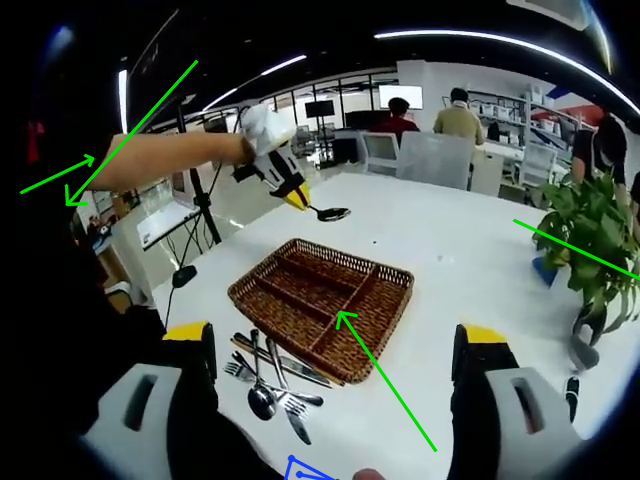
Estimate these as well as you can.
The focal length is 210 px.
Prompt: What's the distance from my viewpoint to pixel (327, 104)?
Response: 395.4 centimeters

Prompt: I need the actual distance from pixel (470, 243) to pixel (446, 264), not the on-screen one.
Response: 14.7 centimeters

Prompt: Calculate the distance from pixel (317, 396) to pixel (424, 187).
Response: 98.7 centimeters

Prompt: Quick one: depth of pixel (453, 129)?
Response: 174.3 centimeters

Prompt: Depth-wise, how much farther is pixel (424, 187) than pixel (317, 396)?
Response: 70.2 centimeters

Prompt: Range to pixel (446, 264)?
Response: 49.9 centimeters

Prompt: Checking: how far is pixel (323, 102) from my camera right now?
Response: 392.3 centimeters

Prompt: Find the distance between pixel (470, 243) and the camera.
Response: 55.5 centimeters

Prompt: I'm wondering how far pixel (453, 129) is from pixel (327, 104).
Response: 309.7 centimeters

